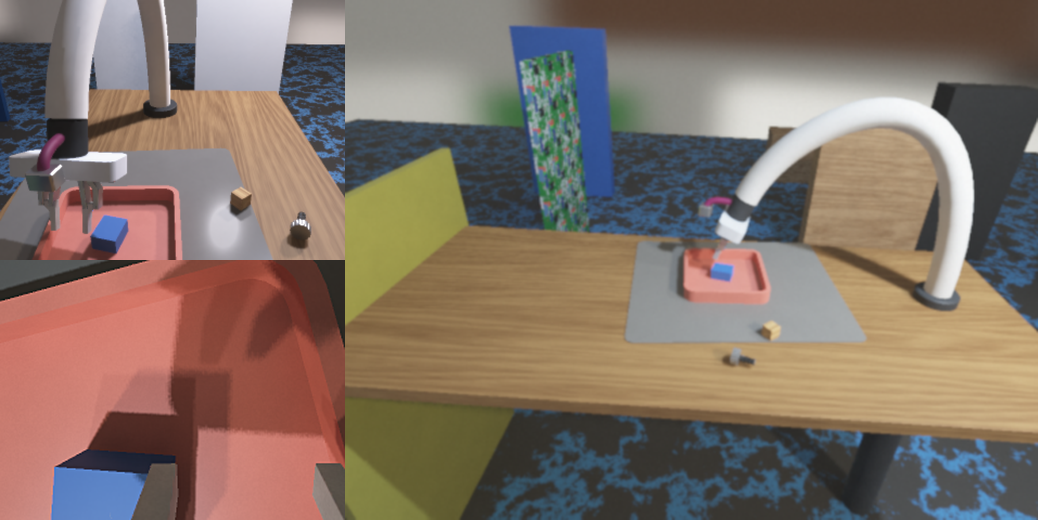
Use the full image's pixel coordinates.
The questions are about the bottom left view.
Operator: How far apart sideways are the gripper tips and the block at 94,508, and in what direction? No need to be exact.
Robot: 5 cm left
